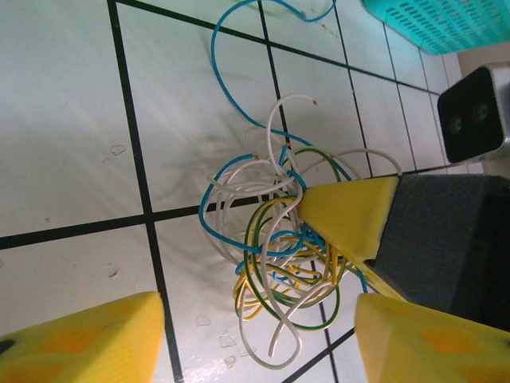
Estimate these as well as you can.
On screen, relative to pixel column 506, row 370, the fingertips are higher.
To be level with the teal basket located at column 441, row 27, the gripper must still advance 0.316 m.
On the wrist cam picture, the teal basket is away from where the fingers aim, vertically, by 0.083 m up.
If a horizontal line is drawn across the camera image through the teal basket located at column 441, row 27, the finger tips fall below it.
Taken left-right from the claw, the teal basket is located 0.201 m to the right.
